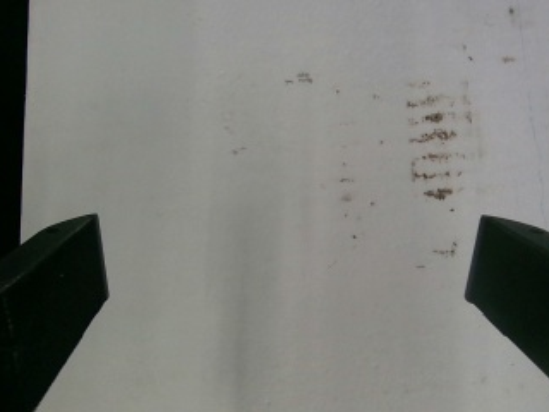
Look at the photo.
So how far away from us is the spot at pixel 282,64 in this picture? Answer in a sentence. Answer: From the viewpoint of this photo, the spot at pixel 282,64 is 219 mm away.
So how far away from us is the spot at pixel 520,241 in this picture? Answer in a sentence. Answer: From the viewpoint of this photo, the spot at pixel 520,241 is 84 mm away.
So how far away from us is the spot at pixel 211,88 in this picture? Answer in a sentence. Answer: From the viewpoint of this photo, the spot at pixel 211,88 is 214 mm away.
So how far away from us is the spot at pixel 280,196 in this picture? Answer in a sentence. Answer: From the viewpoint of this photo, the spot at pixel 280,196 is 212 mm away.
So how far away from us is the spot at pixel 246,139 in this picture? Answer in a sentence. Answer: From the viewpoint of this photo, the spot at pixel 246,139 is 213 mm away.
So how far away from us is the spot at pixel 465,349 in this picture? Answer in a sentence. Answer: From the viewpoint of this photo, the spot at pixel 465,349 is 215 mm away.
